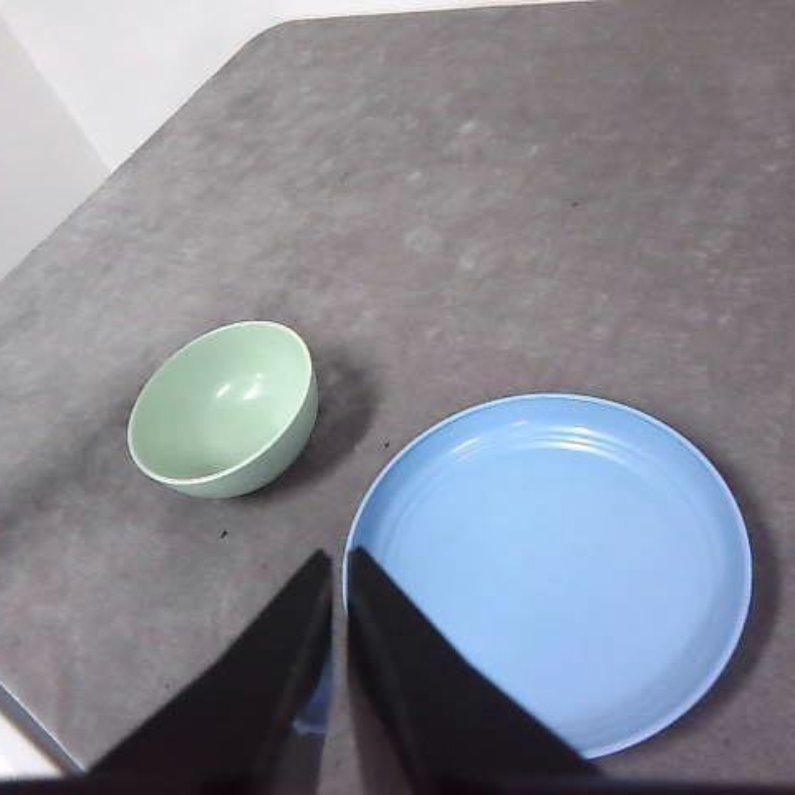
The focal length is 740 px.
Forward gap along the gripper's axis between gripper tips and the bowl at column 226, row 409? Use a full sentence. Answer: Looking down the gripper's axis, the fingertips are behind the bowl at column 226, row 409 by 41.2 centimeters.
